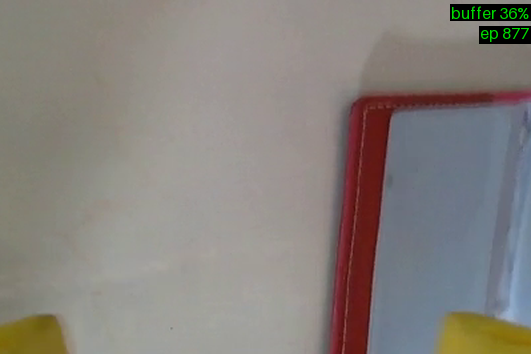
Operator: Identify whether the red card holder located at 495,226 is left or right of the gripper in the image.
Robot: Right
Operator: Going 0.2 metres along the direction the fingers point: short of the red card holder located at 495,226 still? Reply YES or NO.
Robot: NO
